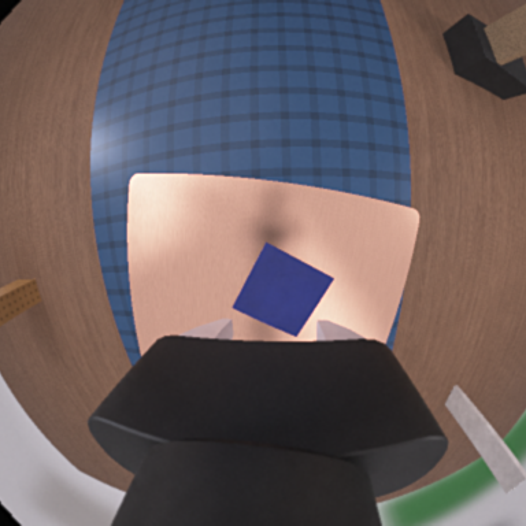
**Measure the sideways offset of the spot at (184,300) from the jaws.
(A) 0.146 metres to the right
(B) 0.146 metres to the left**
B

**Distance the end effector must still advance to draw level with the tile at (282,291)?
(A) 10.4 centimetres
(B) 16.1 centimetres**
B

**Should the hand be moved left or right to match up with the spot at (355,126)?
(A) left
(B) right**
B

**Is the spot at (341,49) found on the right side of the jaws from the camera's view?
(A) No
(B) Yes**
B

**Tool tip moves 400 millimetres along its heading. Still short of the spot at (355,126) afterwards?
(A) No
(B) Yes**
A

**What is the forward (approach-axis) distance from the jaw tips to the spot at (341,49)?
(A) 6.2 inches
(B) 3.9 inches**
A

